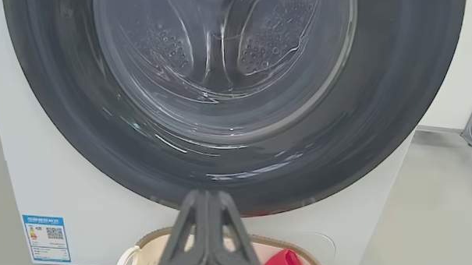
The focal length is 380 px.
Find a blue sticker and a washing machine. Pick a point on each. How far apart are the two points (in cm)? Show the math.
Blue sticker: pixel (41, 226), depth ~ 59.1 cm
Washing machine: pixel (218, 2), depth ~ 47.0 cm
Difference across the image ~ 40.4 cm
Depth difference = 59.1 - 47.0 = 12.1 cm
Total distance = sqrt(difference across the image**2 + depth difference**2) = sqrt(40.4**2 + 12.1**2) = 42.2 cm
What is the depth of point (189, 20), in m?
0.48
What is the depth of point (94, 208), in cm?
57.4
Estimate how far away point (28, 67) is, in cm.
46.3
